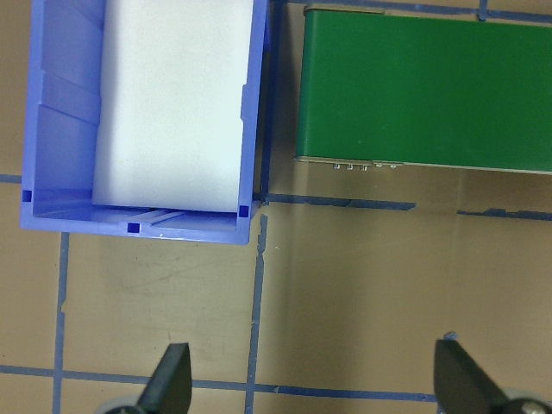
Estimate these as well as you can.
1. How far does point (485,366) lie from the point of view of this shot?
It's 19.4 in away.
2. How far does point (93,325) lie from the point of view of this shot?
It's 19.4 in away.
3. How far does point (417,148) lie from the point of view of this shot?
It's 16.1 in away.
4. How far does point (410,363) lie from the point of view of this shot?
It's 19.4 in away.
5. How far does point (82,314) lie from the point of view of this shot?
It's 19.4 in away.
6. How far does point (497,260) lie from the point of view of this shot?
It's 19.1 in away.
